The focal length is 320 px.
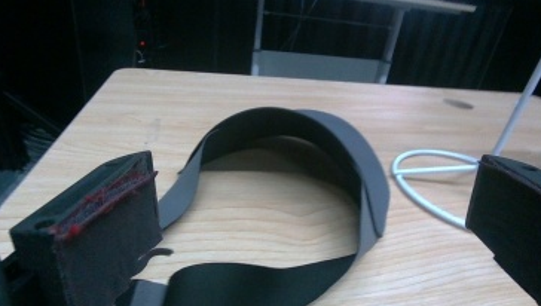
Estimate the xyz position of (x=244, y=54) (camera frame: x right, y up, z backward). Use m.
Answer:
(-0.167, 0.642, -2.100)

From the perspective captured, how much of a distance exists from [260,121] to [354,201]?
99mm

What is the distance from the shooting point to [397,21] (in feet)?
5.478

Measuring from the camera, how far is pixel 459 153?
359 mm

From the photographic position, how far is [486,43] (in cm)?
228.2

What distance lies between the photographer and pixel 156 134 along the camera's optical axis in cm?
32.1

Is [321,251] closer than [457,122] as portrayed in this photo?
Yes

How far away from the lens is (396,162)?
1.020ft

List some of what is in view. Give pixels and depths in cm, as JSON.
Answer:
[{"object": "visor", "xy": [302, 171], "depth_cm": 29.0}]

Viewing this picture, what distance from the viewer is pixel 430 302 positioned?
179 mm

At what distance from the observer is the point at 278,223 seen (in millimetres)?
225

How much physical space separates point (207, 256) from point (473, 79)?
280.5cm

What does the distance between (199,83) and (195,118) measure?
0.124m

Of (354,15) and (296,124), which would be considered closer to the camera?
(296,124)

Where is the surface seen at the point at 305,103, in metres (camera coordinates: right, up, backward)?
(0.049, 0.070, -0.450)

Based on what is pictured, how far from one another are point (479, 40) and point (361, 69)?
1.146 metres

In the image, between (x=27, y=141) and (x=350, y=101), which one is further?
(x=27, y=141)

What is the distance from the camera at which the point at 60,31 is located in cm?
117.9
